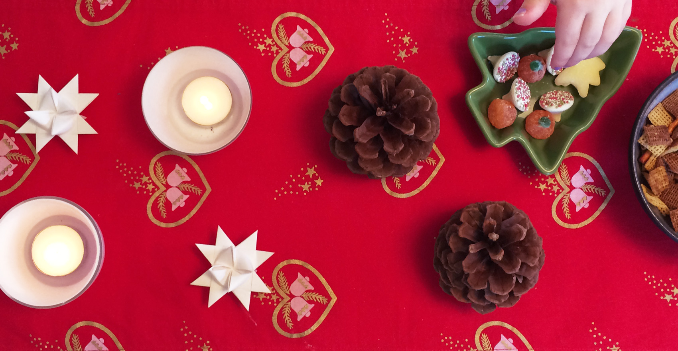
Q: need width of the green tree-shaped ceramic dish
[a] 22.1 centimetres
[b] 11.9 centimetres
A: [b] 11.9 centimetres
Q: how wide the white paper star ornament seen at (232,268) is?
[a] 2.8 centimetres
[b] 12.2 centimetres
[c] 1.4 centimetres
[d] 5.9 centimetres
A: [d] 5.9 centimetres
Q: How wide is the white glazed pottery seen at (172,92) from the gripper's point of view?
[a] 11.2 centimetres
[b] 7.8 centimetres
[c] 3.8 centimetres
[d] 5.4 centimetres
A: [b] 7.8 centimetres
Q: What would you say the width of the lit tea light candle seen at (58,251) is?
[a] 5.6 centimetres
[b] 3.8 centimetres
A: [b] 3.8 centimetres
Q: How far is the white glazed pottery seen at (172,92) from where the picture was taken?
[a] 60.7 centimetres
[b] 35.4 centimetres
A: [b] 35.4 centimetres
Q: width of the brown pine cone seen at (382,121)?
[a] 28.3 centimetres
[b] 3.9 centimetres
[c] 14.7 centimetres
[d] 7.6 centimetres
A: [d] 7.6 centimetres
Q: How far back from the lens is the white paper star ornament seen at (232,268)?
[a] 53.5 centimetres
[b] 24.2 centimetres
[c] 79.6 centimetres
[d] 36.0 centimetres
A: [d] 36.0 centimetres
